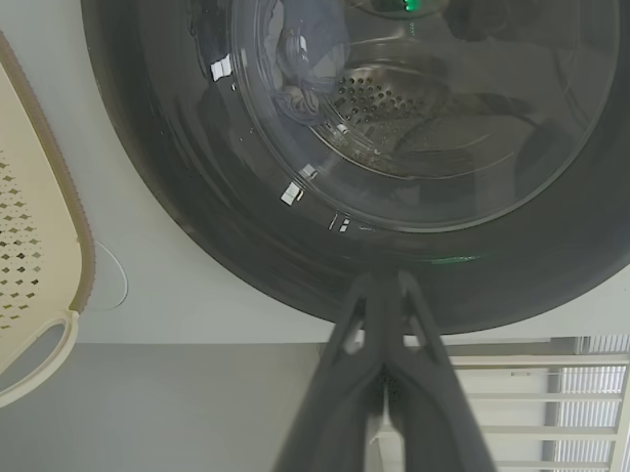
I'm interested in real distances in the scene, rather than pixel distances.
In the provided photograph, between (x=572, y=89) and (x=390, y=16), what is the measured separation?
0.15 m

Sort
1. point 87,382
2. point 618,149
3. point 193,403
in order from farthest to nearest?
point 193,403 → point 87,382 → point 618,149

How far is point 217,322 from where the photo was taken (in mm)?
593

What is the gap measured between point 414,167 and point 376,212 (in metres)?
0.06

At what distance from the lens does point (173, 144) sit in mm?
429

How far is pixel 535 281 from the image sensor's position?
0.42m

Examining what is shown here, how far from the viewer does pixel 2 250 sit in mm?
534

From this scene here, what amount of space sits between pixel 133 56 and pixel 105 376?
1.705ft

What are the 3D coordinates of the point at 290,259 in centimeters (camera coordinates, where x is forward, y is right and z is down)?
(46.7, -2.0, 2.2)

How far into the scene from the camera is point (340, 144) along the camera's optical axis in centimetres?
44.8

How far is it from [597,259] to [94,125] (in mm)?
468

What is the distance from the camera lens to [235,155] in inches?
17.19

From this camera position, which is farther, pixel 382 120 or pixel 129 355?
pixel 129 355

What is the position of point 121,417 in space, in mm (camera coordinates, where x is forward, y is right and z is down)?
(794, -283, 271)

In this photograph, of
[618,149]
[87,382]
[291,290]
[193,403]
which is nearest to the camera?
[618,149]

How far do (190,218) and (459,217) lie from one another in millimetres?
239

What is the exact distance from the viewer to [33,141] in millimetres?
487

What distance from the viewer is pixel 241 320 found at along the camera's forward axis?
0.58 metres

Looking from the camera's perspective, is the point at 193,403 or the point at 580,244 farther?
the point at 193,403

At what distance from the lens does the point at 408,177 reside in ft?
1.46

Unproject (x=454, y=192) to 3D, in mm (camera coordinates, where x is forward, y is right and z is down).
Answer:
(436, 127, -39)

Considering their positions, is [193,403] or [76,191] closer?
[76,191]

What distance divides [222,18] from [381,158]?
17.0cm
